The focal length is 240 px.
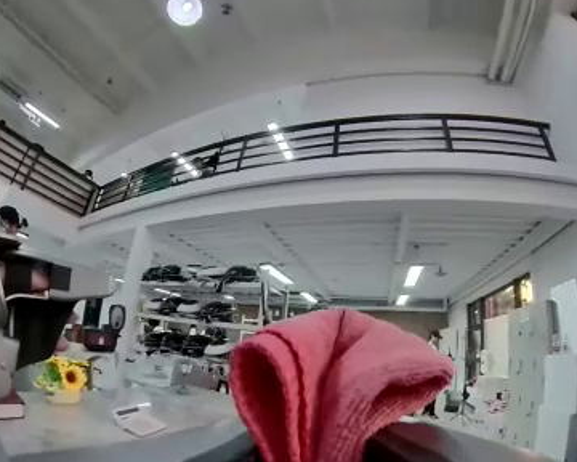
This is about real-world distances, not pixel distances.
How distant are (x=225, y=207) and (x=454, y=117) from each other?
2919 mm

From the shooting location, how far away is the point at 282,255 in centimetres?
420.6

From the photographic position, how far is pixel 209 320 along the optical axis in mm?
2376

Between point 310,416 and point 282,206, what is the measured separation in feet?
8.226

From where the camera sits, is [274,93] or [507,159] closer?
[507,159]

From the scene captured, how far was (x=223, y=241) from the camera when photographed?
4.274 metres

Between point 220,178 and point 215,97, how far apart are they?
7.914 feet

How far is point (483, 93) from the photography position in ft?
8.940

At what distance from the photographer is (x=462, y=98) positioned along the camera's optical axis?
9.217 ft

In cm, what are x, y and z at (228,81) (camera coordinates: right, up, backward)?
(-114.0, 279.6, -435.1)

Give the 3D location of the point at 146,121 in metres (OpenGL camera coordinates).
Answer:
(-3.100, 2.496, -5.033)

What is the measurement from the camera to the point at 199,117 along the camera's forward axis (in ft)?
14.987

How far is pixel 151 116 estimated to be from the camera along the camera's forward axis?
5004mm

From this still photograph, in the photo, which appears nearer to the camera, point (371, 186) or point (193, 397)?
point (193, 397)

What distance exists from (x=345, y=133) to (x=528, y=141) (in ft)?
7.340

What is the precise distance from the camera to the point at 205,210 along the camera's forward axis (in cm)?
296.3

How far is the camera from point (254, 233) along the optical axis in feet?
12.112

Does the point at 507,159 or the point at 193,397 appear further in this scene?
the point at 507,159

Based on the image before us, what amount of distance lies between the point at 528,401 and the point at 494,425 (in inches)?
38.94

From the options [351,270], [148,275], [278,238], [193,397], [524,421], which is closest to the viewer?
[193,397]

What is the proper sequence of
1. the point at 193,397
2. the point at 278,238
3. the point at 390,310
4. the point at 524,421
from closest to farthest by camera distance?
the point at 193,397
the point at 524,421
the point at 278,238
the point at 390,310

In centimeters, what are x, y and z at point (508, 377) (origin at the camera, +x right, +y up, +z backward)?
(274.5, -169.5, -188.8)

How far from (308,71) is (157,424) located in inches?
179.55
